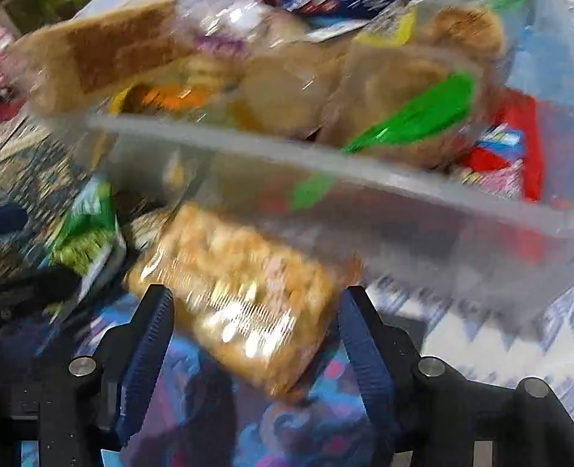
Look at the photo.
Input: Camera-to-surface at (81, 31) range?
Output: 116 millimeters
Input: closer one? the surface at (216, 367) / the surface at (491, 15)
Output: the surface at (491, 15)
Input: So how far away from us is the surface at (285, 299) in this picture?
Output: 116 millimeters
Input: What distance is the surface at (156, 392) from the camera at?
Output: 133 millimeters
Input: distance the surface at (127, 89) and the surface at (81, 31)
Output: 35 millimeters
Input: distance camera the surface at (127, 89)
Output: 144 millimeters
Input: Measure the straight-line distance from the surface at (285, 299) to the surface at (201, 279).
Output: 31 millimeters
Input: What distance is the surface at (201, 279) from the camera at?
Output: 126 millimeters
